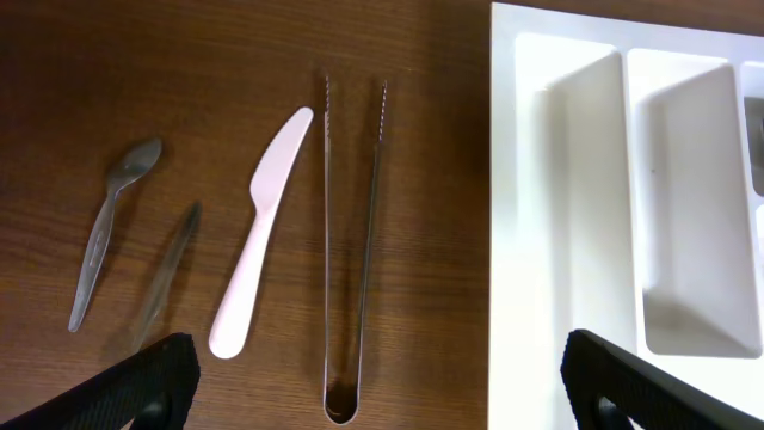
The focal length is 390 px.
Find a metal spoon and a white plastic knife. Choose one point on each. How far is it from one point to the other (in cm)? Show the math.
Metal spoon: pixel (141, 157), depth ≈ 25.6 cm
White plastic knife: pixel (271, 173), depth ≈ 26.2 cm
Gap in the image plane ≈ 8.6 cm
Depth gap = 26.2 - 25.6 = 0.6 cm
Straight-line distance = sqrt(gap in the image plane^2 + depth gap^2) = sqrt(8.6^2 + 0.6^2) = 8.6 cm
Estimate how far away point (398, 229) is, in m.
0.268
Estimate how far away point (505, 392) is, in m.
0.207
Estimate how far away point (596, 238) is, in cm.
25.7
